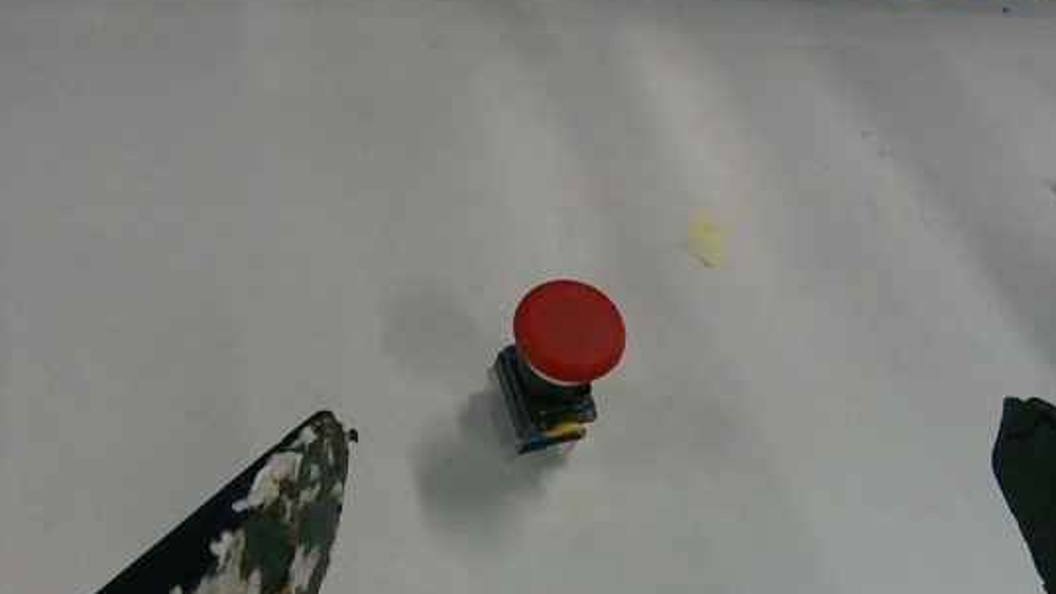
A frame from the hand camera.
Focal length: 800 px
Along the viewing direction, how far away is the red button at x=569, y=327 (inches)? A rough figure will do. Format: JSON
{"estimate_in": 10}
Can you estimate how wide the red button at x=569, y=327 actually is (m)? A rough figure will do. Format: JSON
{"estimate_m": 0.04}
